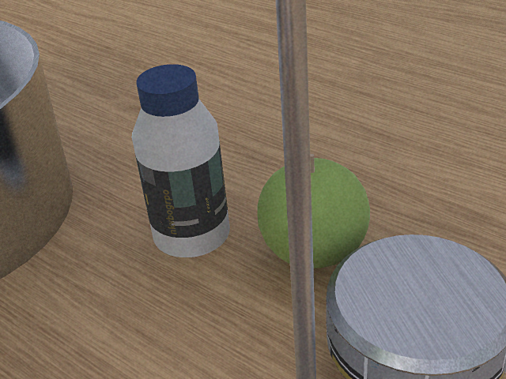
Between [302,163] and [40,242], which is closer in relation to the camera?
[302,163]

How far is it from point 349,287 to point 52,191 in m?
0.19

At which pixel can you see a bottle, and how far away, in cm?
(179, 163), 36.2 cm

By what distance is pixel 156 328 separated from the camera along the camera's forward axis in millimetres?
363

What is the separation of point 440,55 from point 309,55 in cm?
10.4

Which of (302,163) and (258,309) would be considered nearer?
(302,163)

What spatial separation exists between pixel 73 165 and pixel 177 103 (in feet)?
0.52

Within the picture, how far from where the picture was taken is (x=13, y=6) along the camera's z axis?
2.319ft

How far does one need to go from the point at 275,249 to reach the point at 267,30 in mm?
305

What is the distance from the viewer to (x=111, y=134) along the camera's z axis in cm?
50.9

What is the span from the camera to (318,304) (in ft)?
1.21

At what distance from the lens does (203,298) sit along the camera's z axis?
0.38 m

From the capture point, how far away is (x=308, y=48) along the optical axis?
59.1 cm

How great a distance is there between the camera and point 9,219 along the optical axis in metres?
0.39

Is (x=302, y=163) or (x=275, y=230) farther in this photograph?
(x=275, y=230)

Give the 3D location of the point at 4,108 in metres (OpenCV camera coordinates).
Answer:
(-0.126, -0.041, 0.361)

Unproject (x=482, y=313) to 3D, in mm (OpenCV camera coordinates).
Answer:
(99, 54, 310)

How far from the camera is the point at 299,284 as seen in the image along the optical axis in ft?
0.85
